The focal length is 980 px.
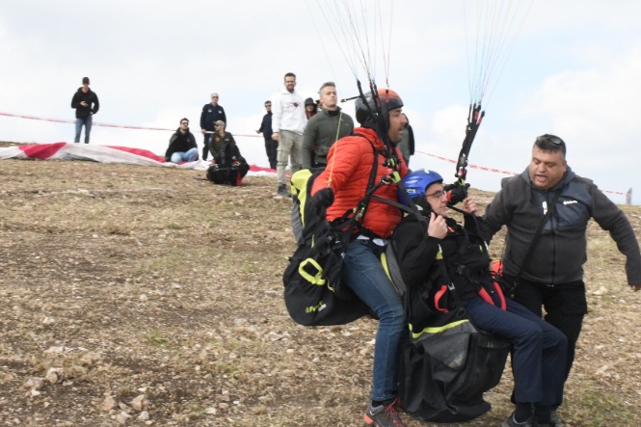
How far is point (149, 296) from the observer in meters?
9.86

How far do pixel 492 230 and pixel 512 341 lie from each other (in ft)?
2.33

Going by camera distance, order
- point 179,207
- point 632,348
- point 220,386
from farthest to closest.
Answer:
1. point 179,207
2. point 632,348
3. point 220,386

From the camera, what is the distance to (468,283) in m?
6.35

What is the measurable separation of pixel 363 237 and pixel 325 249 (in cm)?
27

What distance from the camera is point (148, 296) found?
9857 mm

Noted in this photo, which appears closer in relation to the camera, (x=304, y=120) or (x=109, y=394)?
(x=109, y=394)

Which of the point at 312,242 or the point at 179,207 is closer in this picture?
the point at 312,242

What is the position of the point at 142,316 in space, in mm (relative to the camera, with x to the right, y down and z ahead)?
(-1584, 909, 9117)

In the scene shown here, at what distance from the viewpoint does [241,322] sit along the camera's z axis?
9203mm

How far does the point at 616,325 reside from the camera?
10100 mm

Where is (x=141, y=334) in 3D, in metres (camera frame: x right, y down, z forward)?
(-1.49, 1.00, 8.53)

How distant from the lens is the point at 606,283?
38.8 ft

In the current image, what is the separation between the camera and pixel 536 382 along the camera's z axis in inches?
249

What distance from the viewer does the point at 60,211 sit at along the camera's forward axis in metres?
14.1

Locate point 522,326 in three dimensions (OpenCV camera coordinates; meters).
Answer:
(1.28, 0.71, 6.24)

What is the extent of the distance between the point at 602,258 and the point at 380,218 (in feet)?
25.9

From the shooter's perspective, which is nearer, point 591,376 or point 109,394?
point 109,394

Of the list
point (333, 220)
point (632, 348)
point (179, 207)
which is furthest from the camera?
point (179, 207)

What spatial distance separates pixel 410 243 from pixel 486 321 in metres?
0.69

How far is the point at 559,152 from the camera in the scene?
641 cm

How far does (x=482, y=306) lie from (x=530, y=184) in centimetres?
87

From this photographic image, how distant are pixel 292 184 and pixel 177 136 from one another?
1771 centimetres
